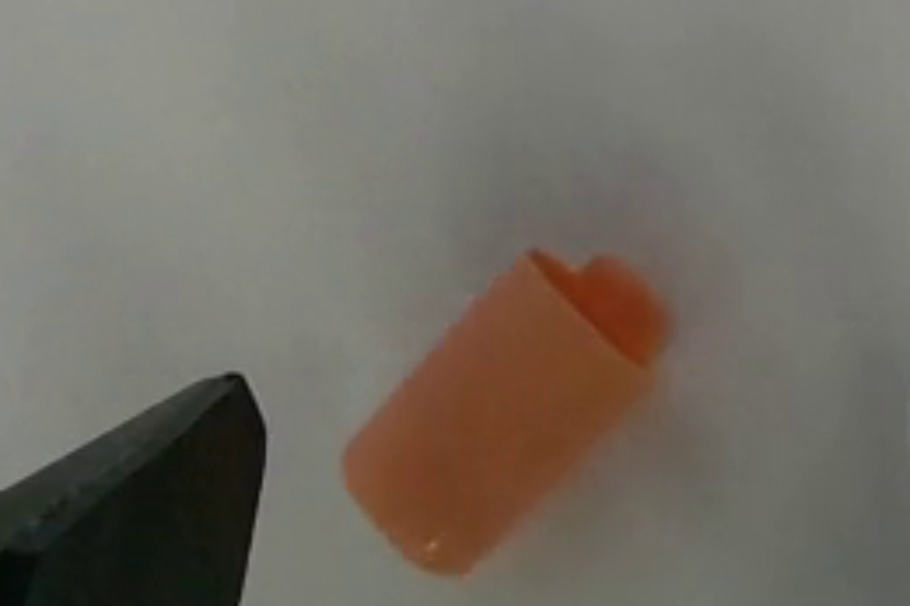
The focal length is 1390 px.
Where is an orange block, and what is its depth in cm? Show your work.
Pixel: (537, 369)
Endpoints: (386, 530), (632, 271)
Size in pixels = sqrt((632 - 386)^2 + (530 - 271)^2) = 357 px
Actual size ≈ 4.5 cm
Depth = focal length * actual size / size in pixels = 1390 * 4.5 / 357 = 17.5 cm
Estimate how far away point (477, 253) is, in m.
0.191
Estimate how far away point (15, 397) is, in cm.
21.8
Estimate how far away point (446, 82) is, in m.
0.194
